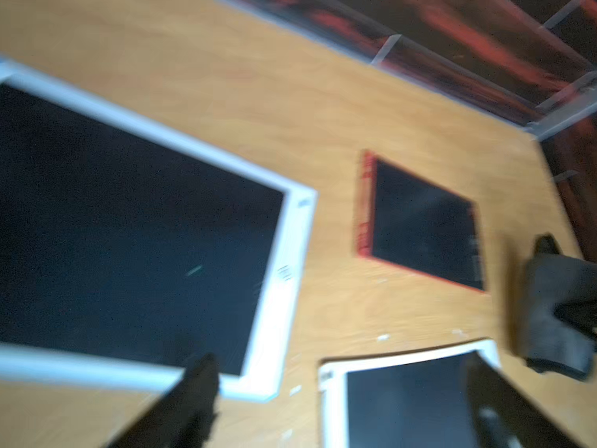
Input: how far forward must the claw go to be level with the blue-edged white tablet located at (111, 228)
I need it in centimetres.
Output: 11.9 centimeters
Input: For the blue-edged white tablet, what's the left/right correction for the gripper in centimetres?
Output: left: 17.6 centimeters
